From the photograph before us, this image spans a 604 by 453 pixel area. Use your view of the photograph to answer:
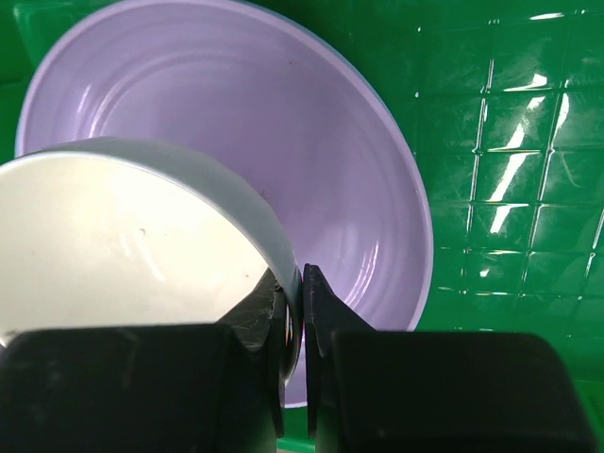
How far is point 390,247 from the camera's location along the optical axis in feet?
0.553

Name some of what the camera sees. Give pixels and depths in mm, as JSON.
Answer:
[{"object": "green plastic bin", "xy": [510, 142], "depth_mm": 162}, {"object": "lilac plate", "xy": [311, 123], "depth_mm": 159}]

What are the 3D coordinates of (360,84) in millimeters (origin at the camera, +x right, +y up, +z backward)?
(22, 55, -143)

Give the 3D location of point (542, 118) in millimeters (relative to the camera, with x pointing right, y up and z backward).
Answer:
(101, 46, -155)

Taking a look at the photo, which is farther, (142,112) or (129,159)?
(142,112)

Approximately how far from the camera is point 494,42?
14.7 cm

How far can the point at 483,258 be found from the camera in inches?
7.43

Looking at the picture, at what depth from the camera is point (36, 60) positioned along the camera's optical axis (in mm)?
191

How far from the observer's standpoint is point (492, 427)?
29 mm

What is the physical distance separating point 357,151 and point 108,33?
109mm

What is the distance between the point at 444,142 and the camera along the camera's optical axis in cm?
16.8

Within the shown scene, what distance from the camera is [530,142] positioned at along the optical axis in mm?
160

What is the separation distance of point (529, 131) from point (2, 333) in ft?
0.737

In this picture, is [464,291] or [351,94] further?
[464,291]

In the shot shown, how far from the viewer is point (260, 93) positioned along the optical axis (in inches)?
6.27

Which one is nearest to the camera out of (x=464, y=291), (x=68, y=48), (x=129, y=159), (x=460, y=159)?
(x=129, y=159)

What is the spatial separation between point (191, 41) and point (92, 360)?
0.474 ft

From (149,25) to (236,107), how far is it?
4.5 centimetres
